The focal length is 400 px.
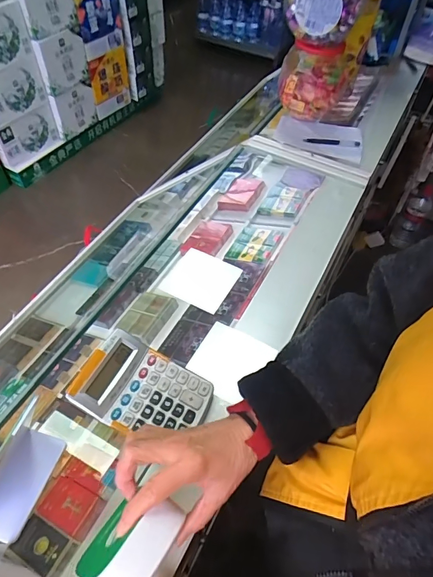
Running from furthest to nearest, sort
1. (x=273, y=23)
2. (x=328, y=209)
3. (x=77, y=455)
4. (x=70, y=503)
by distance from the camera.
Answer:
(x=273, y=23) > (x=328, y=209) > (x=77, y=455) > (x=70, y=503)

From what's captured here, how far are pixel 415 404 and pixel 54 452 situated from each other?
403 millimetres

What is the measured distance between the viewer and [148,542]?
35.0cm

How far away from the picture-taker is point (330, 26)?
700 mm

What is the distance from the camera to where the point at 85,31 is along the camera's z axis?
1.795 m

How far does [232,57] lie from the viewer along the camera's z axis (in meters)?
2.589

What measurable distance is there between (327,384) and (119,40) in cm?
210.8

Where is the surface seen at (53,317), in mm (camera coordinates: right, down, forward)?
(-363, 65, 903)

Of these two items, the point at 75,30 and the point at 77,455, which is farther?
the point at 75,30

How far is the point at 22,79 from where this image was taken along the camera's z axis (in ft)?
5.538

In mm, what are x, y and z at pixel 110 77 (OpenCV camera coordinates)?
(-526, -1051, 2041)

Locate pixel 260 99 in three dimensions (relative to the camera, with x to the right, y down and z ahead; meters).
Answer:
(0.161, -0.689, 1.484)

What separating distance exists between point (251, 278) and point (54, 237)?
1.240m

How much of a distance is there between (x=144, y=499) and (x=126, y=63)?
2.235 meters

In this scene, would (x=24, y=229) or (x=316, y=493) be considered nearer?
(x=316, y=493)

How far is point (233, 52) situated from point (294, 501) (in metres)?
2.784

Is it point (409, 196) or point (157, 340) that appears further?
point (409, 196)

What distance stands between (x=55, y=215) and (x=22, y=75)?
1.906ft

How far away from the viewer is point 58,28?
1693 millimetres

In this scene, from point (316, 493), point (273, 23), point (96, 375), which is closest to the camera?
point (316, 493)

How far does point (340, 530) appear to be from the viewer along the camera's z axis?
34.6 centimetres

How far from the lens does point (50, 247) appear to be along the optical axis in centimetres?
175.3

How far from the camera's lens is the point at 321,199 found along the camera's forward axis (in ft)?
2.448
